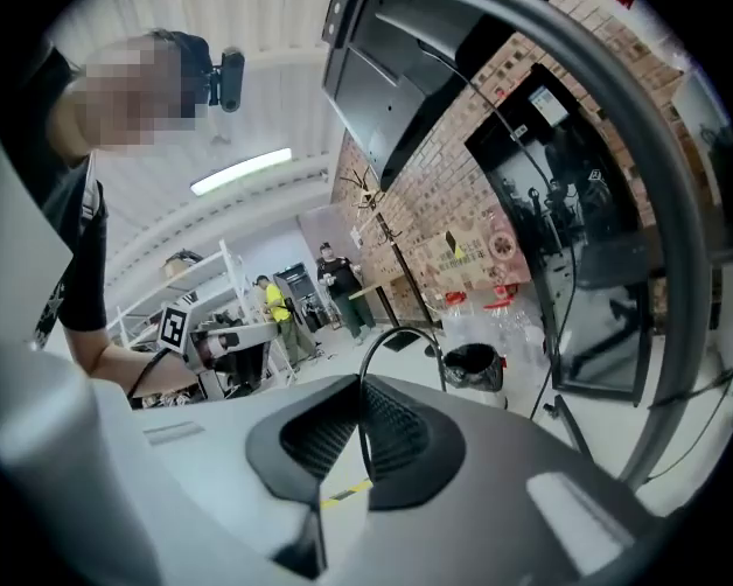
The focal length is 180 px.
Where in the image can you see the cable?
[364,363]

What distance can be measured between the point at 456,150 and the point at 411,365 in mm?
1510

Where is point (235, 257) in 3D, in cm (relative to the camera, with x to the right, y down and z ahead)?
(-172.7, -46.6, 198.2)

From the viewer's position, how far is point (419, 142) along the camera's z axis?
338 millimetres

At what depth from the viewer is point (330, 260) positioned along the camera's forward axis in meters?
2.653

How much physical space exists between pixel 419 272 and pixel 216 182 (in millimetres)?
2318

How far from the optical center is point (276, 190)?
240.8 centimetres

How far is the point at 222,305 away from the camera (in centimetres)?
195.6

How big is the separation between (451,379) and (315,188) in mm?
3112

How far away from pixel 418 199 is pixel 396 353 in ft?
4.591

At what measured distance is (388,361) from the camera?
1.600m

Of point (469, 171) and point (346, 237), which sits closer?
point (469, 171)

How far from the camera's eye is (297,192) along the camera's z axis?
2.518 m

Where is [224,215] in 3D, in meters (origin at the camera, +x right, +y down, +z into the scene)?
(-2.173, -1.189, 2.138)

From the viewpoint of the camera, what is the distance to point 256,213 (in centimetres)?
230.6

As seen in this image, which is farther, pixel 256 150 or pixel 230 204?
pixel 230 204

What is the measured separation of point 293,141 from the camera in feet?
5.752

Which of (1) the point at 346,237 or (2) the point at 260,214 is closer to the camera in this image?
(2) the point at 260,214
